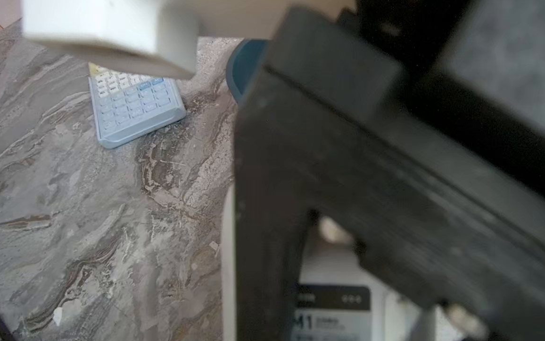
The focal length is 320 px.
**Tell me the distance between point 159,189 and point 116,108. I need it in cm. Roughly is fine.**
Roughly 9 cm.

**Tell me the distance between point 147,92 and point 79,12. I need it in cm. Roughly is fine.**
Roughly 28 cm.

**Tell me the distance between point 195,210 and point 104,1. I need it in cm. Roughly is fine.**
Roughly 22 cm.

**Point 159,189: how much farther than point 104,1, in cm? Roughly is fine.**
Roughly 23 cm.

